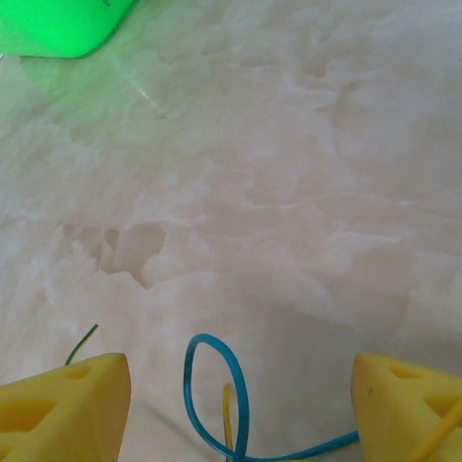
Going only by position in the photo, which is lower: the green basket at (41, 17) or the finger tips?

the finger tips

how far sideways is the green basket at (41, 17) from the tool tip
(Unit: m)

left 0.13 metres

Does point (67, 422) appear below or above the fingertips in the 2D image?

below

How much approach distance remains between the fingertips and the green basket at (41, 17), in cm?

22 centimetres

